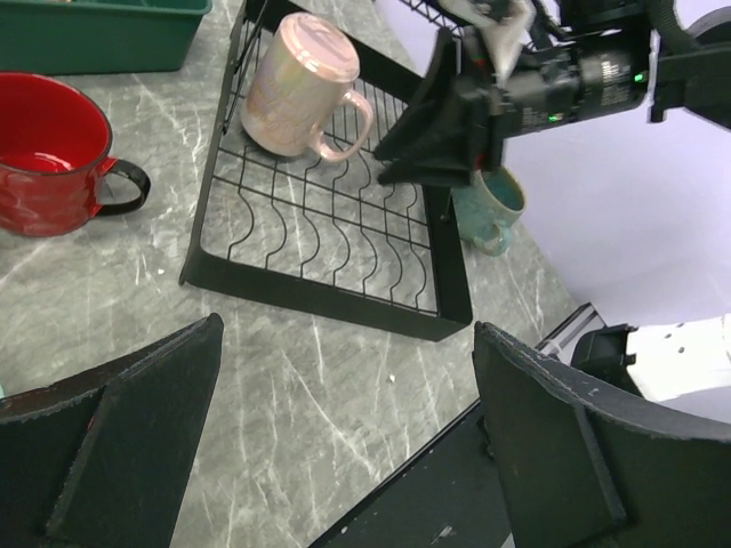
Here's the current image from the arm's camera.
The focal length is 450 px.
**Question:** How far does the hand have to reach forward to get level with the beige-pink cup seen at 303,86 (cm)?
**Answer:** That'd be 33.3 cm.

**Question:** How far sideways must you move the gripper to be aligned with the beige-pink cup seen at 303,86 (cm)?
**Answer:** Should be 5.7 cm left.

